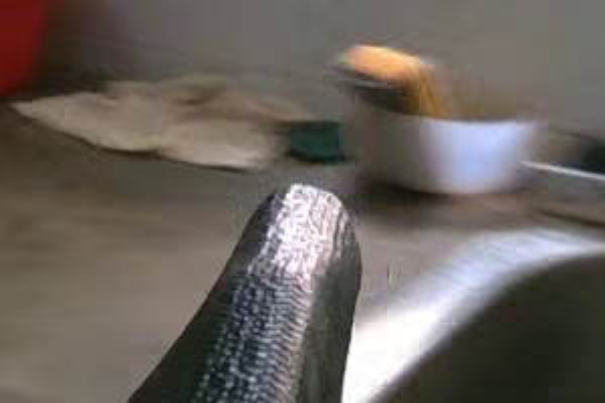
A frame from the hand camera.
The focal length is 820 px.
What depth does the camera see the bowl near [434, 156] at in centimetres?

Somewhere near 51.6 centimetres.

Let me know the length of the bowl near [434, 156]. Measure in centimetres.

Probably 11.7 centimetres.

